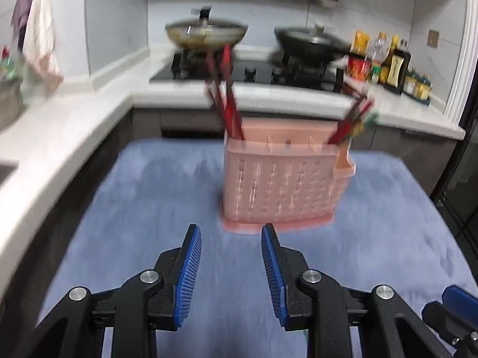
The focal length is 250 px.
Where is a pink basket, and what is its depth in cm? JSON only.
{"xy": [288, 179], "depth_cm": 29.9}
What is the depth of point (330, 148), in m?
0.278
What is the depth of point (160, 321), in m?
0.064
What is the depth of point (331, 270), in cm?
29.9
